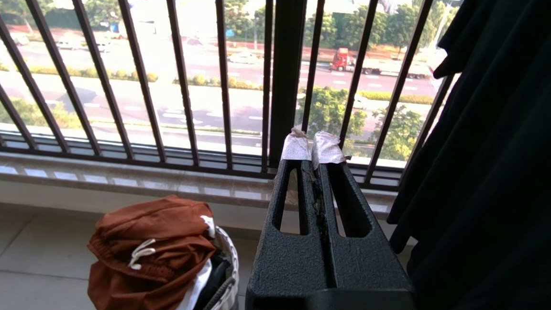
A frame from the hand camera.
**Check whether the surface at (236, 46) lies at a greater depth than the surface at (31, 236). (Y/N)**
N

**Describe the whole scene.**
A black gripper with white-wrapped tips points towards a window or balcony with dark vertical bars. A white basket holding reddish-brown and other cloth items sits on the tiled floor to the left, and dark fabric hangs on the right. Outside there is a wide road with trees and vehicles.

**Compare the depth of the surface at (20, 50) and the garment at (148, 247). Which is farther?**
surface at (20, 50)

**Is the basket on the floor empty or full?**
It is full, with fabric piled up above its rim.

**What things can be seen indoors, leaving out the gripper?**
A basket of cloth items, dark hanging fabric, dark vertical bars, a ledge and a tiled floor.

